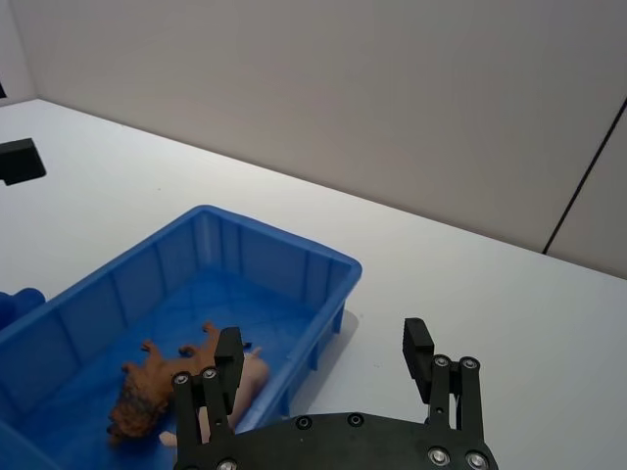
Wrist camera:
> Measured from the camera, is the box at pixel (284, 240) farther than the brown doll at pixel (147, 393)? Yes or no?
Yes.
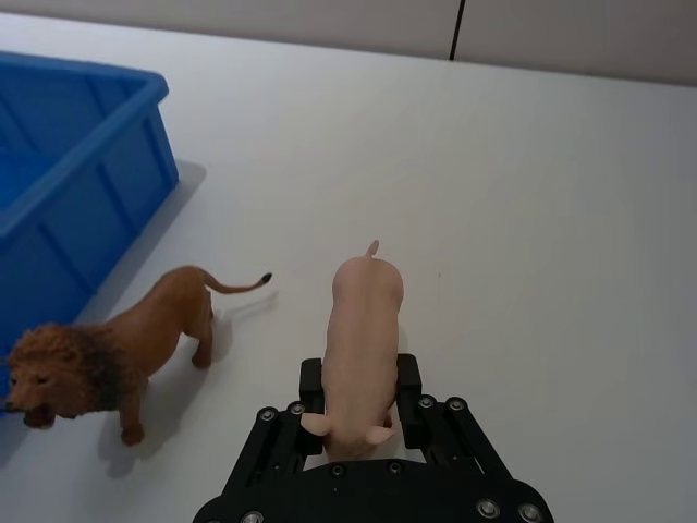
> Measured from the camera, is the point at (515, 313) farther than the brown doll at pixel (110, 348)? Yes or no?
Yes.
